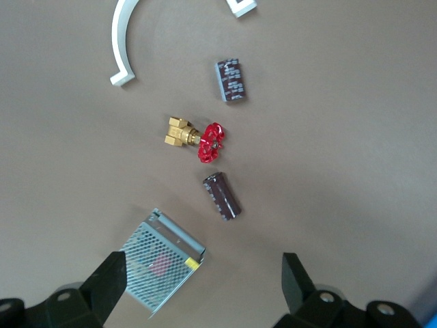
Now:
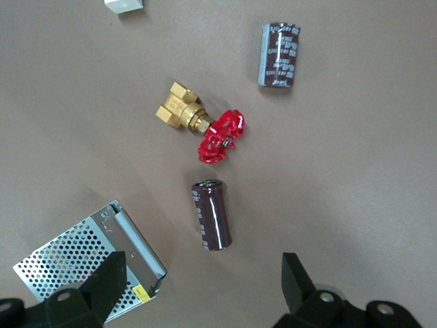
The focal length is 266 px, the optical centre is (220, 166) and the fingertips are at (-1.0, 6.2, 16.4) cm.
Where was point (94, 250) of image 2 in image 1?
[152, 243]
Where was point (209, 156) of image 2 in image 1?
[207, 157]
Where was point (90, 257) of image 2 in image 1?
[151, 249]
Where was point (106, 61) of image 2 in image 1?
[121, 117]
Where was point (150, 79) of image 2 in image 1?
[154, 120]
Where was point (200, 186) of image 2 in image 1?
[208, 179]
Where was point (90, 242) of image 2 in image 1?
[148, 239]
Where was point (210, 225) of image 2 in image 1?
[222, 202]
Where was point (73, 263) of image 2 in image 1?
[141, 257]
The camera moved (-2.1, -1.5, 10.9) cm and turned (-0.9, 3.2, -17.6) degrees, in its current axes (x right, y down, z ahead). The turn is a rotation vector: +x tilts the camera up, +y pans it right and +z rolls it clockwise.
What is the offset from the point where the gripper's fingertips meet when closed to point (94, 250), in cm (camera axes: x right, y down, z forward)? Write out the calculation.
Same point in image 1: (152, 243)
Lens distortion: small
With the camera's turn undone = (152, 243) rotated by (0.9, -3.2, 17.6) degrees = (117, 213)
Parallax in y = 213 − 250 = -37 px
Pixels from centre = 213 − 166 = 47 px
Depth = (focal length × move down − pixels from centre × move ahead) / parallax = (266 × (-1.5) − 47 × 10.9) / (-37) = (-399 − 512.3) / (-37) = -911.3 / (-37) = 24.6 cm
Right of the camera ≈ -11.8 cm
Down from the camera ≈ 7.8 cm
From the fingertips = (right, down, depth) − fingertips = (-11.8, 7.8, 24.6) − (-1.0, 6.2, 16.4) = (-10.8, 1.6, 8.2) cm
Between the fingers? no
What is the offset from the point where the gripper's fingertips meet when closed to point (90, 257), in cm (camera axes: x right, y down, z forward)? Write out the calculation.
Same point in image 1: (151, 249)
Lens distortion: small
With the camera's turn undone = (151, 249) rotated by (0.9, -3.2, 17.6) degrees = (114, 219)
Parallax in y = 219 − 257 = -38 px
Pixels from centre = 219 − 166 = 53 px
Depth = (focal length × move down − pixels from centre × move ahead) / parallax = (266 × (-1.5) − 53 × 10.9) / (-38) = (-399 − 577.7) / (-38) = -976.7 / (-38) = 25.7 cm
Right of the camera = (x − centre x) × depth / focal length = (90 − 220) × 25.7 / 266 = -12.6 cm
Down from the camera = (y − centre y) × depth / focal length = (257 − 166) × 25.7 / 266 = 8.8 cm
From the fingertips = (right, down, depth) − fingertips = (-12.6, 8.8, 25.7) − (-1.0, 6.2, 16.4) = (-11.6, 2.6, 9.3) cm
Between the fingers? no
